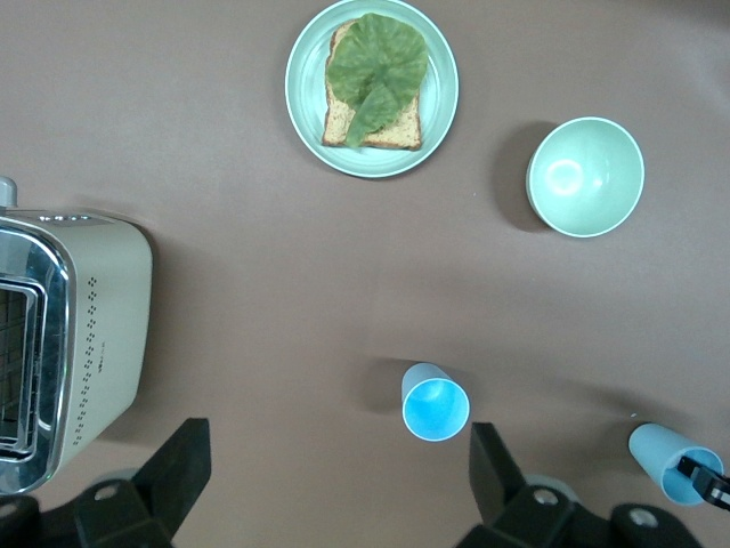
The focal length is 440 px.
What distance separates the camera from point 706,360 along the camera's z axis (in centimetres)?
60.5

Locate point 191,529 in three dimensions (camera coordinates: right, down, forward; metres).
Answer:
(-0.244, 0.344, 0.603)

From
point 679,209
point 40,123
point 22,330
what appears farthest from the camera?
point 679,209

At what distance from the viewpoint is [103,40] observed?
506 mm

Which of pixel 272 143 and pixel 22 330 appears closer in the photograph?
pixel 22 330

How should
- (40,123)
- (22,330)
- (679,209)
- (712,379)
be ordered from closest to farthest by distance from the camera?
(22,330) → (40,123) → (679,209) → (712,379)

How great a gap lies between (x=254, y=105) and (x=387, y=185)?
0.184m

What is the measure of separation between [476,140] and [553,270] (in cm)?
19.4

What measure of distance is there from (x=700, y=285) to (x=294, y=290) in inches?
21.27

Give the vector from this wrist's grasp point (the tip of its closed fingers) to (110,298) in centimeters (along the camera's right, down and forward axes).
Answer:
(-24.6, -4.3, 27.1)

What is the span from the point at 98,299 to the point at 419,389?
386mm

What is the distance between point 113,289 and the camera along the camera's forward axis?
441 millimetres

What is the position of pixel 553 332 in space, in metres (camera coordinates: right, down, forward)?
(0.247, 0.072, 0.587)

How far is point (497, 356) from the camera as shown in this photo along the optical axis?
23.14 inches

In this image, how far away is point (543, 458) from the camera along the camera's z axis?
614mm

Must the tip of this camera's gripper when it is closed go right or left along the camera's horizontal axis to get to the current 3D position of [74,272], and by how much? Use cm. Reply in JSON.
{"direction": "left", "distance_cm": 24.4}

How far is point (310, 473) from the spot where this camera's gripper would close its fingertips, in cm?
48.4

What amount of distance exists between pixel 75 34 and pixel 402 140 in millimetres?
394

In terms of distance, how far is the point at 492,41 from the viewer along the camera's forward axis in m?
0.529

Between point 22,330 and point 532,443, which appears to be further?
point 532,443

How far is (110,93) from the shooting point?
1.688 ft

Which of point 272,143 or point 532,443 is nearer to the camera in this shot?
point 272,143

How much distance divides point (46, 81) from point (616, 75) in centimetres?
68.2

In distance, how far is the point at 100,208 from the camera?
53.3 cm

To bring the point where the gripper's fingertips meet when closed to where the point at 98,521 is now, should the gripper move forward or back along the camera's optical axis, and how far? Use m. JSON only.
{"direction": "back", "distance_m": 0.067}

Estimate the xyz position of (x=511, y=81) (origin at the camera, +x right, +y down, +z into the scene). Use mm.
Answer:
(175, -241, 537)

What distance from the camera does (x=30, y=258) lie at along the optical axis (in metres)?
0.364
